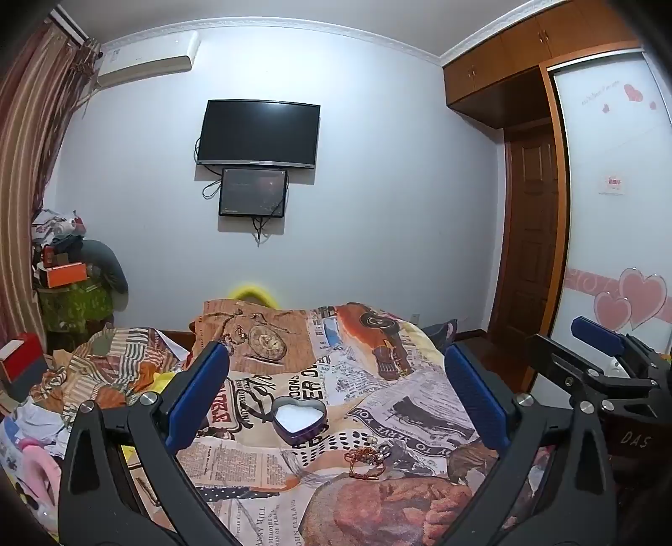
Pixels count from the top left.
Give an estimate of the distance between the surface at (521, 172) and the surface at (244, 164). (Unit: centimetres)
about 217.7cm
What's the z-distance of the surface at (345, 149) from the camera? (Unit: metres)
about 1.571m
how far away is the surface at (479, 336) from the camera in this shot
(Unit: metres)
about 2.166m
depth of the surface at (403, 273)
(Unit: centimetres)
about 184.9cm
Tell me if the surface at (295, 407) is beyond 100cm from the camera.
no
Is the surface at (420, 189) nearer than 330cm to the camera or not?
yes
